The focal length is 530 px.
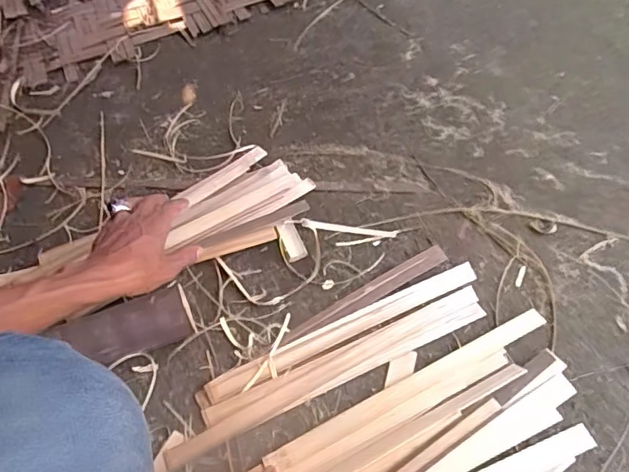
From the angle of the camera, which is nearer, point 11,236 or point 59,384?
point 59,384

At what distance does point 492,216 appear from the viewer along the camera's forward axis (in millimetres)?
695

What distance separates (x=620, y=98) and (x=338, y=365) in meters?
0.598

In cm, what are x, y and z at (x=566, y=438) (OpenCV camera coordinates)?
(25.6, 20.6, 53.5)

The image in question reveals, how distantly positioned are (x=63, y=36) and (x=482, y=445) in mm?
954

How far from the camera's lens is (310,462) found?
53.3cm

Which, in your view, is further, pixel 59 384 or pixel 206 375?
pixel 206 375

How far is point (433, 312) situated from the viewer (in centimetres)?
62.5

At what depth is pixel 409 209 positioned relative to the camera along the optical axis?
2.352 feet

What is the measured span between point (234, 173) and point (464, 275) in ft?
1.108

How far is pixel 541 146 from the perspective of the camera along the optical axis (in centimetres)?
75.9

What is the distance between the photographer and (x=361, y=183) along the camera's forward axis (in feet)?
2.455

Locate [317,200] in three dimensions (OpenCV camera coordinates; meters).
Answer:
(0.004, -0.049, 0.726)

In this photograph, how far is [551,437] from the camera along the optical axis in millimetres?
536

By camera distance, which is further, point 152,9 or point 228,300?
point 152,9

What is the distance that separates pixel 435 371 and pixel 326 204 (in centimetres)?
26.8

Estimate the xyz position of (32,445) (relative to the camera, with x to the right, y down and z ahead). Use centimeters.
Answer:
(-9.9, 7.3, 18.5)

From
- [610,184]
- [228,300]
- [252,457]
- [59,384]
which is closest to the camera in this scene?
[59,384]

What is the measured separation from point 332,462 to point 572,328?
12.23 inches

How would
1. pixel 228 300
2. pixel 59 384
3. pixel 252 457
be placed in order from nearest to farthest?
pixel 59 384, pixel 252 457, pixel 228 300

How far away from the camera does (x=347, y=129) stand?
2.658ft

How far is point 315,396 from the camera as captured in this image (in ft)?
1.902

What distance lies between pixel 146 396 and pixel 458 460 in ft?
1.121
